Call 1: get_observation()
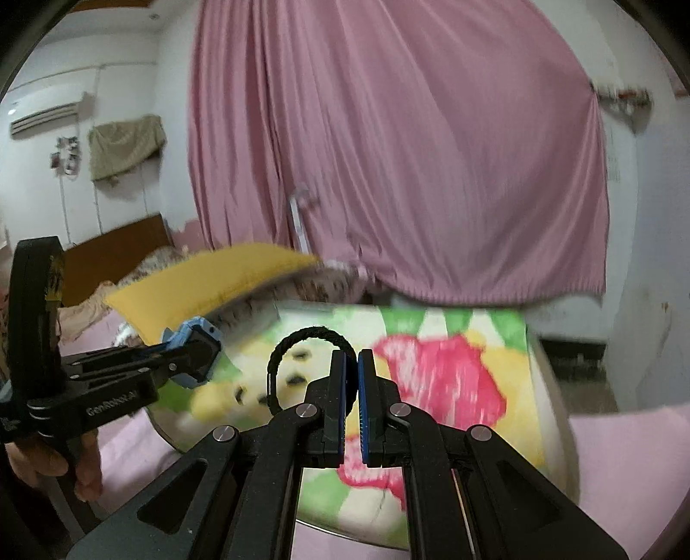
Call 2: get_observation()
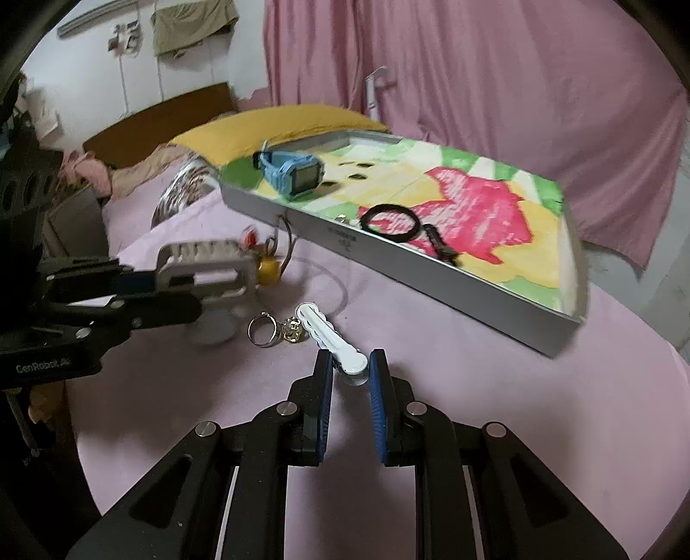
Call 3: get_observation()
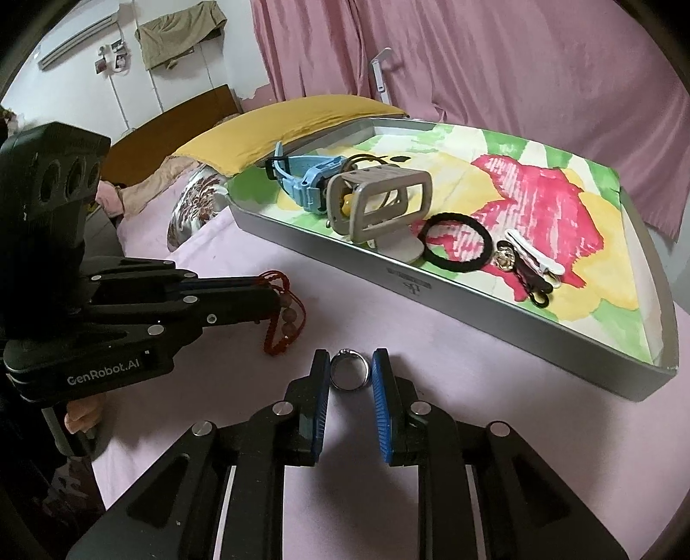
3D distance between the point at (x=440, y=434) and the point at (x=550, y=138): 123.1 centimetres
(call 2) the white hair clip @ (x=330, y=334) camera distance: 13.4 centimetres
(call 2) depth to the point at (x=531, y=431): 10.3 centimetres
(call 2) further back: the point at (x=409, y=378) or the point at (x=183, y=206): the point at (x=183, y=206)
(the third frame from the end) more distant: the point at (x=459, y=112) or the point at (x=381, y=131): the point at (x=381, y=131)
